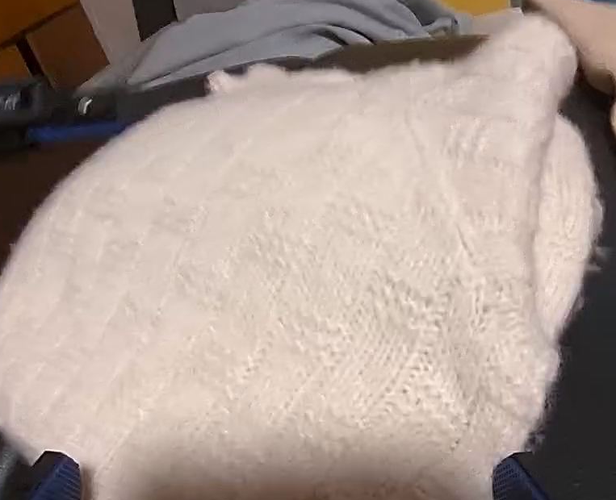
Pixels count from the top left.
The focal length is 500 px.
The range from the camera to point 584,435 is 14 centimetres.
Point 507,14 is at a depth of 74 centimetres.
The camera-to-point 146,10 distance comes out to 116 centimetres.
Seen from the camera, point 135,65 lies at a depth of 95 centimetres.
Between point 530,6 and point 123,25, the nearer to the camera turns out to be point 530,6.
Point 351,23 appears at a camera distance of 75 centimetres.
